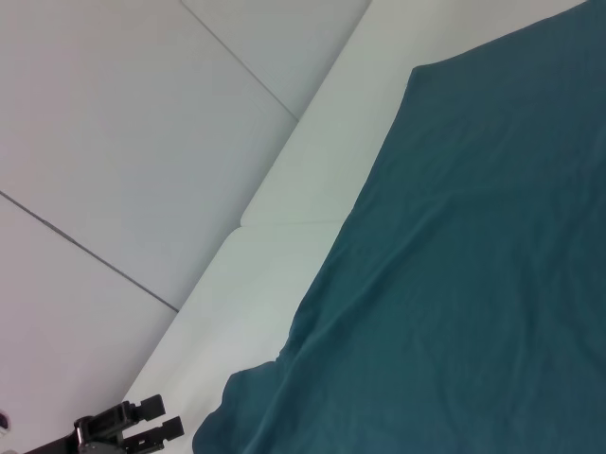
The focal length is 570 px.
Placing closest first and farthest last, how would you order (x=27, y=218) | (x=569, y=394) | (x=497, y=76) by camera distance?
(x=569, y=394) < (x=497, y=76) < (x=27, y=218)

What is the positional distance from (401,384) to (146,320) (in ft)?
1.643

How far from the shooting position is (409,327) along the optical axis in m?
0.488

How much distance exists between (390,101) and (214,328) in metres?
0.381

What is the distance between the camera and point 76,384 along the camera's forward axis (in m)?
0.796

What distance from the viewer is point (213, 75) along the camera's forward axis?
0.891 meters

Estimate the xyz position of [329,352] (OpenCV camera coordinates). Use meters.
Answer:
(0.019, 0.116, 0.540)

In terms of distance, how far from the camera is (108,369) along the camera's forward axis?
82.0cm

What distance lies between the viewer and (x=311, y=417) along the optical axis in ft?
1.641

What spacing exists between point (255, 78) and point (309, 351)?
1.760ft

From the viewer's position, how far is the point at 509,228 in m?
0.477

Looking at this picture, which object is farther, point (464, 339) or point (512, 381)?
point (464, 339)

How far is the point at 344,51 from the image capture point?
3.338 feet

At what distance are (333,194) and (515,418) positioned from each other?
1.325 ft

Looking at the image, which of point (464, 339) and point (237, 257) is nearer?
point (464, 339)

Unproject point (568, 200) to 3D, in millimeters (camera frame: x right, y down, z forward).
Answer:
(203, -22, 451)

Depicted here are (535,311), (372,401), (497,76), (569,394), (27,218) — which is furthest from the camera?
(27,218)

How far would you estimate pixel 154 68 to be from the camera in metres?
0.835

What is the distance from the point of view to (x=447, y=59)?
0.726 m

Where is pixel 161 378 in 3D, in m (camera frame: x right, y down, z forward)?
(-0.195, 0.198, 0.764)

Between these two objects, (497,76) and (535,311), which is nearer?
(535,311)

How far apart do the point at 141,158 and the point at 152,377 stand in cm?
31.0

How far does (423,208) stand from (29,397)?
0.572 m
